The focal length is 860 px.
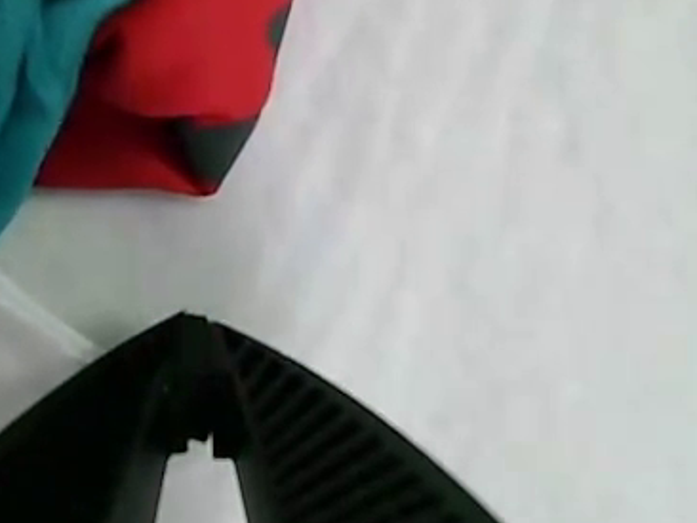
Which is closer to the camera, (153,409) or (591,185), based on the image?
(153,409)

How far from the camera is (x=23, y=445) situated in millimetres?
97

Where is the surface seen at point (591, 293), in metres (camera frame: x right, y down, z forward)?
(0.048, 0.006, 0.181)

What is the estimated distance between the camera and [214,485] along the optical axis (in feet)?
0.482

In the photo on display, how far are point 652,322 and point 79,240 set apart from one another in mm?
117

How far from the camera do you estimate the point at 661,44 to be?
0.615ft

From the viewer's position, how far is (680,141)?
0.625 feet

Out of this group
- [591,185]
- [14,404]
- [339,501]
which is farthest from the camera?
[591,185]

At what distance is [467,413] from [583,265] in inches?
1.52

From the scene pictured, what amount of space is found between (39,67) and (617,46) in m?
0.123

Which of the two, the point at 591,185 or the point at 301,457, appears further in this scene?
the point at 591,185

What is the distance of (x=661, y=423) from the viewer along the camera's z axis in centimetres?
18.9

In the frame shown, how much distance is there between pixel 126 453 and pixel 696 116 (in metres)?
0.145

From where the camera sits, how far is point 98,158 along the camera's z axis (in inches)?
5.05

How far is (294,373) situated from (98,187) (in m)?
0.046

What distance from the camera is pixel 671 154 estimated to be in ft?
0.621

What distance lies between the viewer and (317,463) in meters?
0.097

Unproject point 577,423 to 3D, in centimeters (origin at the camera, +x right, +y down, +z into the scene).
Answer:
(4.4, 3.1, 18.0)

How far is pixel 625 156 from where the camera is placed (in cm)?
18.5

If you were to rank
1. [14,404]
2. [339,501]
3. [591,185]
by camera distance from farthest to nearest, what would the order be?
[591,185]
[14,404]
[339,501]

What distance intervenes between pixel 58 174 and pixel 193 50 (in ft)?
0.108

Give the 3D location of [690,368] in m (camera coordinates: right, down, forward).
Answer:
(0.070, 0.022, 0.192)
